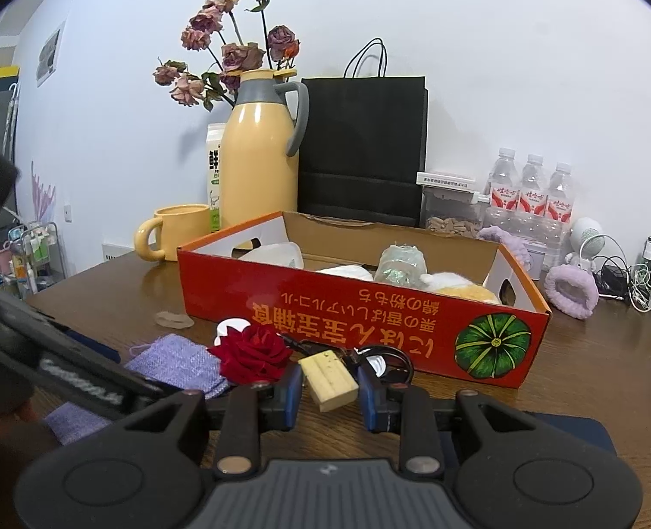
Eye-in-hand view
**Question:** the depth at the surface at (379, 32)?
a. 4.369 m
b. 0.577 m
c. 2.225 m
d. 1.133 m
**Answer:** b.

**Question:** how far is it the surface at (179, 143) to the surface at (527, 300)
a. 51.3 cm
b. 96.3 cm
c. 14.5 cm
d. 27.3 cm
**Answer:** b.

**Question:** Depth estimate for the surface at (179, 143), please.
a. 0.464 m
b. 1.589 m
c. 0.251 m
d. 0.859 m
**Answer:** d.

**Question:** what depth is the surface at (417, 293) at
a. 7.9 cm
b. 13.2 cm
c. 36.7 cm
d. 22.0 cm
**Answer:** d.

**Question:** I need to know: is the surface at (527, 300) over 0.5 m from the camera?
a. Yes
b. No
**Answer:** b.

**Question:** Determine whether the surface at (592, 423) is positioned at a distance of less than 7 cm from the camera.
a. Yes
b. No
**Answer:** b.

